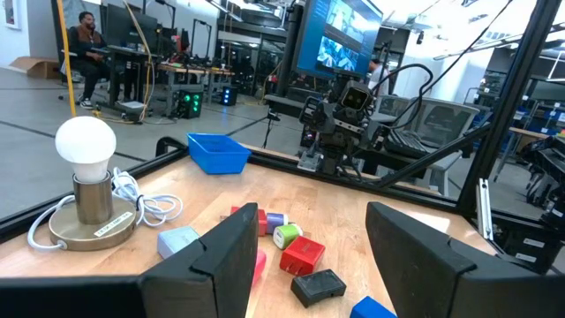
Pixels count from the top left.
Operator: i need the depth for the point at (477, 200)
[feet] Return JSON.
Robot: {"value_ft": 2.3}
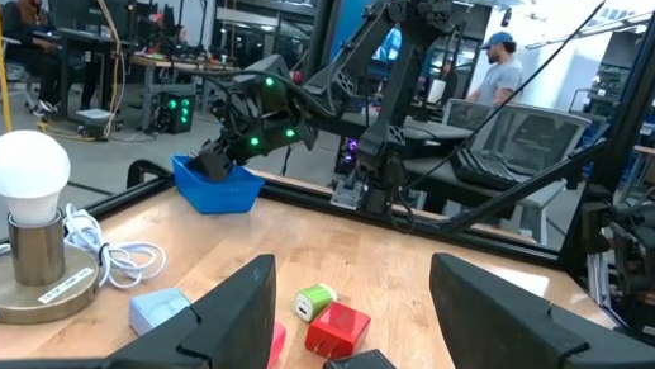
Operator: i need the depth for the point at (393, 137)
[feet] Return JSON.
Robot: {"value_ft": 2.4}
